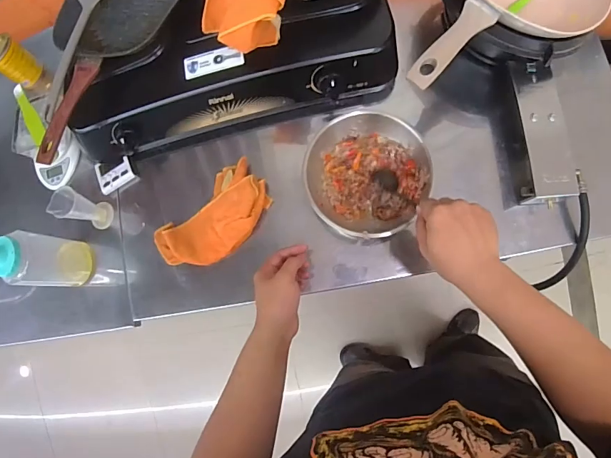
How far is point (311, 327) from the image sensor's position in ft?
4.967

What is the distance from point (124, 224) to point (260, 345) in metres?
0.390

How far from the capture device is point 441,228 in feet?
1.562

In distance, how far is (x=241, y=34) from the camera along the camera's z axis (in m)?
0.536

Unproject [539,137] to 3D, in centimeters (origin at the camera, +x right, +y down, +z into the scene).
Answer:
(37.4, -15.4, 63.3)

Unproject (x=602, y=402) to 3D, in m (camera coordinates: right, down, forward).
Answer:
(0.290, 0.172, 0.340)

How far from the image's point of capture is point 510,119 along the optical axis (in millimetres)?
755

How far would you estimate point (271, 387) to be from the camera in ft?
1.737

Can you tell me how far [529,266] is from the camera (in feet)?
5.452

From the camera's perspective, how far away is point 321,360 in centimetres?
154.0

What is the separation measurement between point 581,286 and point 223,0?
164.2cm

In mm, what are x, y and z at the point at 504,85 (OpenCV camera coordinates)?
(374, -283, 755)

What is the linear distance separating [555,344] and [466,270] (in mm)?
128

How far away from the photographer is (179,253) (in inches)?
28.65

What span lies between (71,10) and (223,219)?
0.475 meters

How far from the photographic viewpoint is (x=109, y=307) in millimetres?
741

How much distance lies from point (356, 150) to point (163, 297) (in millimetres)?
412
